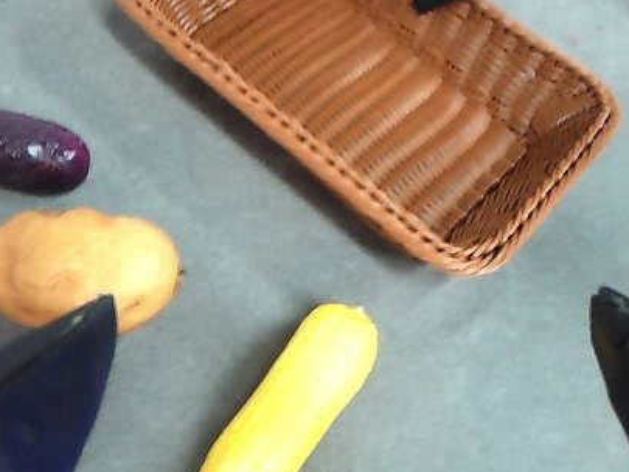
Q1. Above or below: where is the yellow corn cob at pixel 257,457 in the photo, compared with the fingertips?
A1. below

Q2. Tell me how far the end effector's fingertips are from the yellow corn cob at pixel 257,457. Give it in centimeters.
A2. roughly 21 centimeters

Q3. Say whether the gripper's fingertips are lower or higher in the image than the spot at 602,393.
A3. higher

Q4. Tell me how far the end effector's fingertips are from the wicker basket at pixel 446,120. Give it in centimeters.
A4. roughly 38 centimeters

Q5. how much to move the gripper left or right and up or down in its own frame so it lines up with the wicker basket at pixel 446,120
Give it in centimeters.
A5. 6 centimeters right, 7 centimeters down

